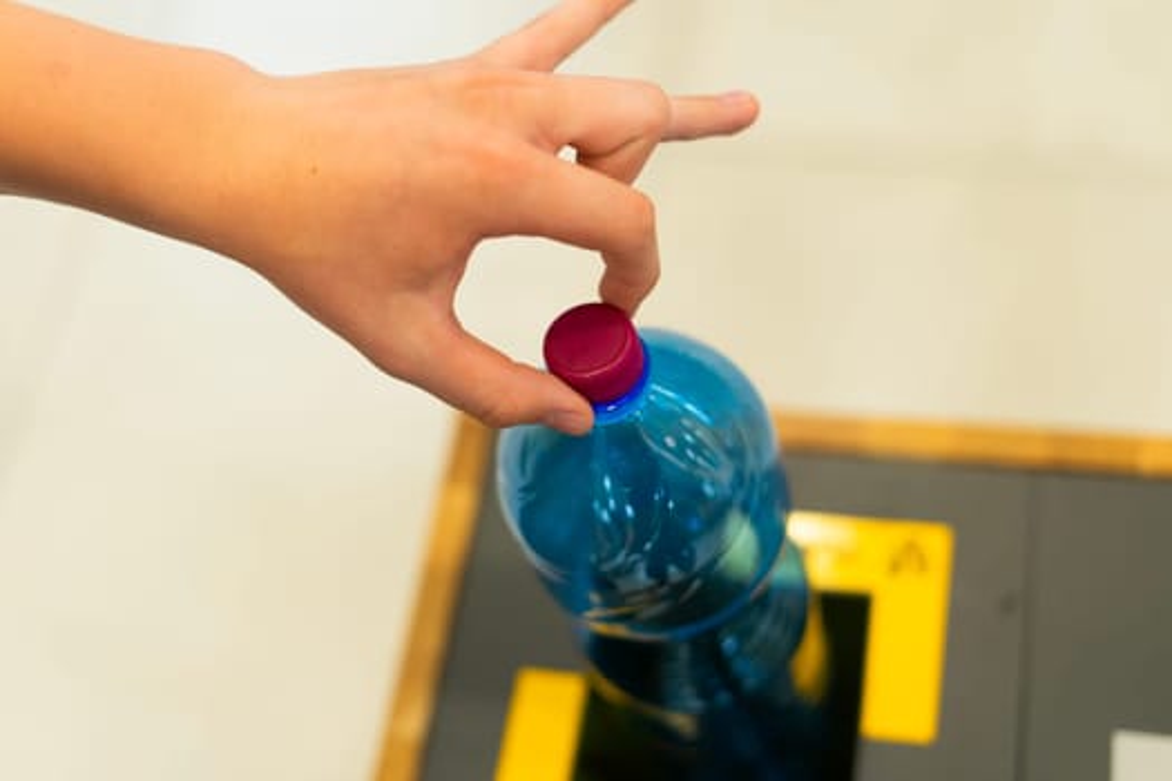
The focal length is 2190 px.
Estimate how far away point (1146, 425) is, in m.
0.863
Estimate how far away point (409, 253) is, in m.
0.639
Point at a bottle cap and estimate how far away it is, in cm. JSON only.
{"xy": [594, 351], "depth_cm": 67.0}
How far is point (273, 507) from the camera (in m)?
0.922
